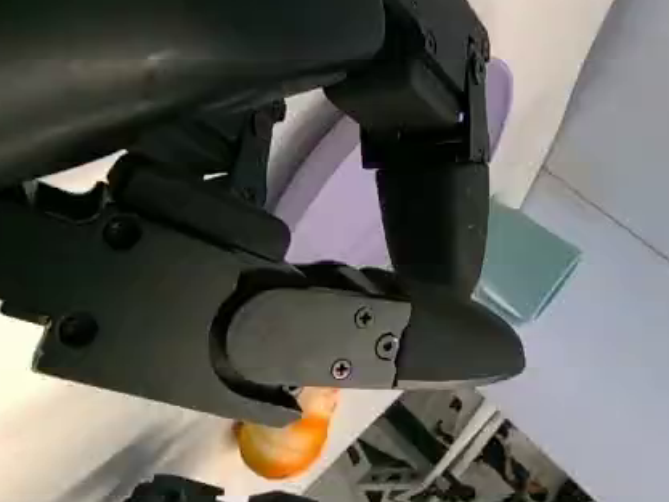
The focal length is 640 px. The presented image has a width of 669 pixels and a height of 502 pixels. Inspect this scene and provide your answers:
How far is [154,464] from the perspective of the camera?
0.367 meters

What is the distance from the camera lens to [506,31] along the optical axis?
0.366m

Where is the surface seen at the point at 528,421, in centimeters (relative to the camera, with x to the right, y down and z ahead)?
(25.7, 22.6, 82.9)

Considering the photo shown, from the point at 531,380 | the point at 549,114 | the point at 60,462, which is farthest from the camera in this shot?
the point at 531,380

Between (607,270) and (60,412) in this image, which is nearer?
(60,412)

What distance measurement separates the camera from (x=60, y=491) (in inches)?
11.83

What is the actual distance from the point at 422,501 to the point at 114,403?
7.247 feet

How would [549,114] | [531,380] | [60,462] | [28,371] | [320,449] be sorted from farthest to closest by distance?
1. [531,380]
2. [549,114]
3. [320,449]
4. [60,462]
5. [28,371]

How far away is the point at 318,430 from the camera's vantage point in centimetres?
43.7

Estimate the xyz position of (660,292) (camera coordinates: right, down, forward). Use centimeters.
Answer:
(31.1, 4.0, 58.0)

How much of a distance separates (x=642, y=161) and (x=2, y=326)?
1.666 ft

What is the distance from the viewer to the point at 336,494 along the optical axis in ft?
7.566

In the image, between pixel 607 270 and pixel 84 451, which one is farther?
pixel 607 270

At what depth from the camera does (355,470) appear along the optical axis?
94.32 inches

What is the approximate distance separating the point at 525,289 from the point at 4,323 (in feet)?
1.384

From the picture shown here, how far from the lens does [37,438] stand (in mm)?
260

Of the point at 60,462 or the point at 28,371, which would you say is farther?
the point at 60,462

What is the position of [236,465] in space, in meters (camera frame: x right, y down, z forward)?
(-0.072, 0.162, 0.493)

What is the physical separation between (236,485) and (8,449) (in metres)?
0.304

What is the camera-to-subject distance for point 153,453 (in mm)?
355

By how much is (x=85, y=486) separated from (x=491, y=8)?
318mm

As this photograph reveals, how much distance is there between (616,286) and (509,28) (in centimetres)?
35.1

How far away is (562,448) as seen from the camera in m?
0.801
